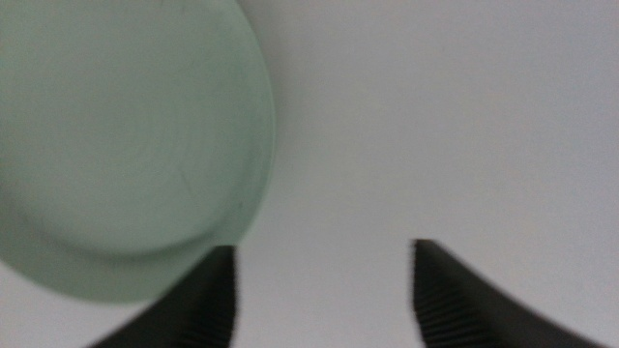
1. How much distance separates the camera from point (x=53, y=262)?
Around 256 millimetres.
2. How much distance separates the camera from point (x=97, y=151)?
Around 240 millimetres.
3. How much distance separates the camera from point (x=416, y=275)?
Around 114 millimetres.
